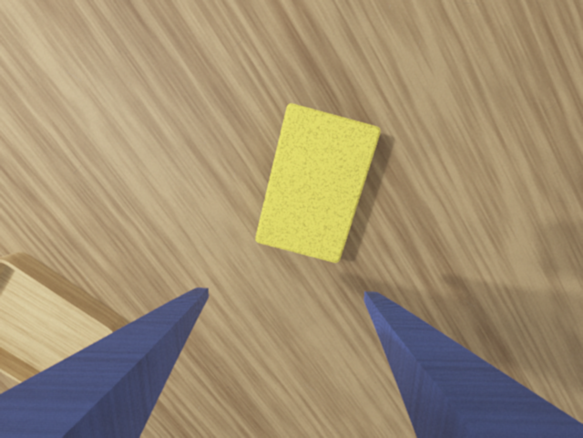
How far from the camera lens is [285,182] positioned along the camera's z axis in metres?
0.211

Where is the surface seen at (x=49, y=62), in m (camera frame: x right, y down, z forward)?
(-0.202, -0.130, 0.220)

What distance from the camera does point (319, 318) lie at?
26.1 cm

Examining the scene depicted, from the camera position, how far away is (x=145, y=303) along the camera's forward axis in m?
0.265

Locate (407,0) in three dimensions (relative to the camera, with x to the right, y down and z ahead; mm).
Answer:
(89, -167, 202)

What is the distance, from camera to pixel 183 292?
0.855ft

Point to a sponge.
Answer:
(315, 182)

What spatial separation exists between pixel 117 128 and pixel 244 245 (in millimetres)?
151

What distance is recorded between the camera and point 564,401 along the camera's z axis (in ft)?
0.892

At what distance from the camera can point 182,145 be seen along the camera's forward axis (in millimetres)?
231

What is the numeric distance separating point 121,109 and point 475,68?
0.294 meters

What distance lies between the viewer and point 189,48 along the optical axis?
8.45 inches

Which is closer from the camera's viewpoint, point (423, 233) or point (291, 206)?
point (291, 206)

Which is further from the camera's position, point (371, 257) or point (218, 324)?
point (218, 324)

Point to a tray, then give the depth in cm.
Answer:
(45, 318), 26.9 cm

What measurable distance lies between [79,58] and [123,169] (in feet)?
0.306

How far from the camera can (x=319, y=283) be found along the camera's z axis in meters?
0.254

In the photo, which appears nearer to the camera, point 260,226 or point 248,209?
point 260,226

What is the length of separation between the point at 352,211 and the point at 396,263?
0.076 meters
